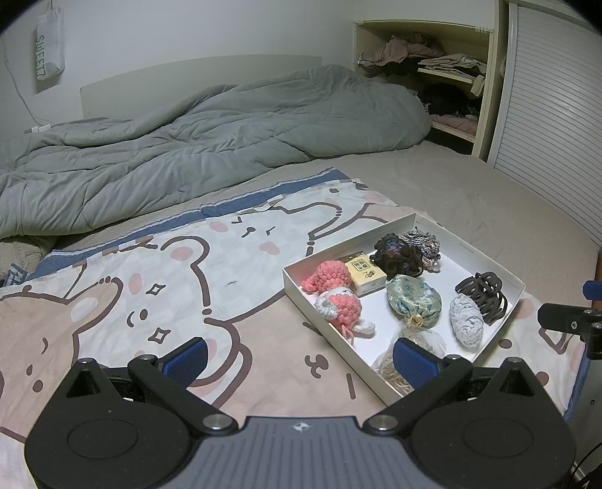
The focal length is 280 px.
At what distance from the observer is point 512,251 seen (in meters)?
0.533

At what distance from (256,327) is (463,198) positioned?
71.1cm

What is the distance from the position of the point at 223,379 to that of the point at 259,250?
26.1cm

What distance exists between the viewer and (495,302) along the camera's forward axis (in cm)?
35.4

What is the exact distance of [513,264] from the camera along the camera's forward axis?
0.500 meters

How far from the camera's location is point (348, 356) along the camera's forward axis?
32.4cm

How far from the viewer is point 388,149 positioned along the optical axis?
97.8 cm

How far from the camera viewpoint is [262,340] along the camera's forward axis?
0.366 meters

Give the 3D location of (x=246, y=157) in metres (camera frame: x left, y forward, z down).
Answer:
(0.159, 0.763, -0.344)

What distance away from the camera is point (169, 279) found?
0.447m

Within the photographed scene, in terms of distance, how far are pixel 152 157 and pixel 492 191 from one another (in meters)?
1.090

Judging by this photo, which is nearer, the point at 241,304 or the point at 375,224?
the point at 241,304

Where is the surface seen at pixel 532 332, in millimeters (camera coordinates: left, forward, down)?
(-370, 327, 93)

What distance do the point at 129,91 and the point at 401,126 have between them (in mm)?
1136

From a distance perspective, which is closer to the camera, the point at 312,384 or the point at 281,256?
the point at 312,384

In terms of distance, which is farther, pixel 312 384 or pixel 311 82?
pixel 311 82

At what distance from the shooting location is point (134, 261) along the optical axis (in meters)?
0.470

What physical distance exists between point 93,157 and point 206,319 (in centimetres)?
69.2

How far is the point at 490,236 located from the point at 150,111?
127.5 cm

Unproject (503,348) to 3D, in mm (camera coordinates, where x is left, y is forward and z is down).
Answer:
(-300, 325, 110)

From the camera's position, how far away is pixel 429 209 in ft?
2.190

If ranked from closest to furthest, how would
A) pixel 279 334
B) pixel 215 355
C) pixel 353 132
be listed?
pixel 215 355
pixel 279 334
pixel 353 132

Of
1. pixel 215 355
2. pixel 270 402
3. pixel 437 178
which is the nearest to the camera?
pixel 270 402
